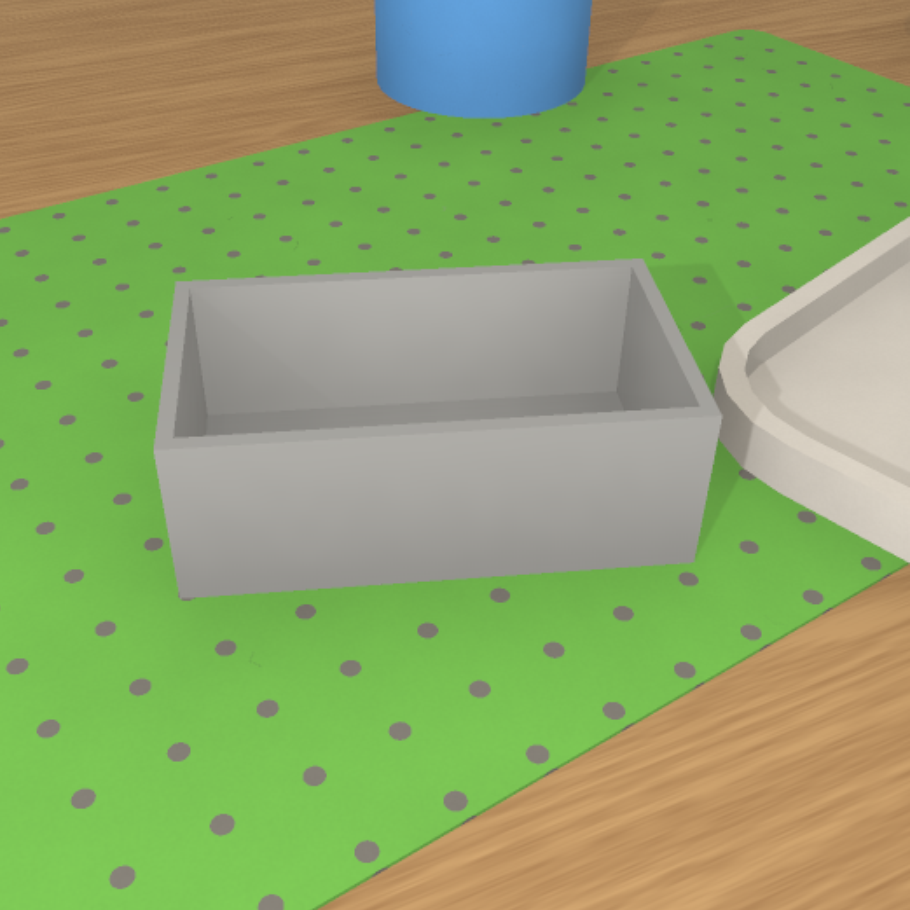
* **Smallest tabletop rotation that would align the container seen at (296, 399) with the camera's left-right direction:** 7°
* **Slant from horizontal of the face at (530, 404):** 2°
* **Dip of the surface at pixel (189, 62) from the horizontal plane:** 0°
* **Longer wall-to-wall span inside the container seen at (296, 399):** 0.099 meters
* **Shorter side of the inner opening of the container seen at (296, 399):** 0.054 meters
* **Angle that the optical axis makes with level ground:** 39°
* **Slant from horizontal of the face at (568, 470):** 90°
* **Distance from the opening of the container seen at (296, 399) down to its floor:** 0.035 meters
